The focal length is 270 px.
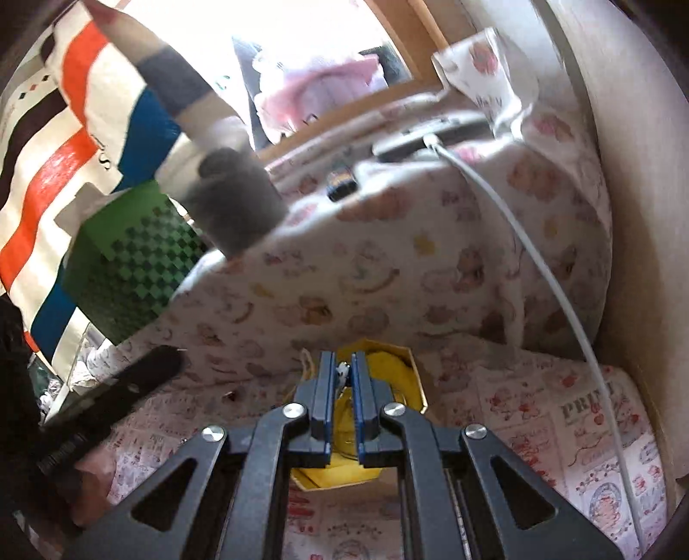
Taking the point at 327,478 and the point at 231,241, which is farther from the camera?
the point at 231,241

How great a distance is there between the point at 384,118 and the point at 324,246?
15.3 centimetres

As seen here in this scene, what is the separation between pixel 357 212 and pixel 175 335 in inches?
10.15

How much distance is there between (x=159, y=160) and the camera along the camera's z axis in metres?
0.215

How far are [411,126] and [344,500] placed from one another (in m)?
0.305

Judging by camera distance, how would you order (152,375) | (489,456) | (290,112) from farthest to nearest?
(290,112) → (152,375) → (489,456)

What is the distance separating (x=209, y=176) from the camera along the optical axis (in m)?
0.174

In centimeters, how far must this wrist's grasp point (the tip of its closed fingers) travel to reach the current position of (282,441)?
6.8

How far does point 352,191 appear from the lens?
0.174m

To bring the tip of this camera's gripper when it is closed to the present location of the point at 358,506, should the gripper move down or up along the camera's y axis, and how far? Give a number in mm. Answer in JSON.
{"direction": "down", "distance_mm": 112}

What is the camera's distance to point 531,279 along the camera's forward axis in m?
0.179

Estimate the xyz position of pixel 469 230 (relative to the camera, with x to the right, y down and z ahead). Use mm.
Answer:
(88, -42, 165)

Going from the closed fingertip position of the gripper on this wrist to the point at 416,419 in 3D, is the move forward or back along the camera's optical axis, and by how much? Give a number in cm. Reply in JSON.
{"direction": "back", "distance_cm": 5.6}

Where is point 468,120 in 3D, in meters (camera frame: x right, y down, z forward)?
(0.093, -0.125, 0.149)

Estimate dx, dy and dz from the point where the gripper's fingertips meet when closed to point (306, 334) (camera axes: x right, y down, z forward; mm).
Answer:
(-35, 4, 114)

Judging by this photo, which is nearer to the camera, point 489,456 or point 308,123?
point 489,456

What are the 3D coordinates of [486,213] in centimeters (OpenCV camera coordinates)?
(9.1, -4.8, 14.3)

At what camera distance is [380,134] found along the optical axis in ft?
0.732

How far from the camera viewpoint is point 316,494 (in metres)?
0.159

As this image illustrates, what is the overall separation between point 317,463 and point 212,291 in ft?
0.652

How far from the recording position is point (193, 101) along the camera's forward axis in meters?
0.143

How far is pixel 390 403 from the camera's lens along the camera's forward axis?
8.2 cm

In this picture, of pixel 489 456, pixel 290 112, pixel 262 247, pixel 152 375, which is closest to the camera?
pixel 489 456

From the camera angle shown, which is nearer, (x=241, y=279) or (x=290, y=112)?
(x=241, y=279)

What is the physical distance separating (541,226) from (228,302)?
0.269m

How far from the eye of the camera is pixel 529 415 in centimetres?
14.0

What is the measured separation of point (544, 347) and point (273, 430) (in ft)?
0.939
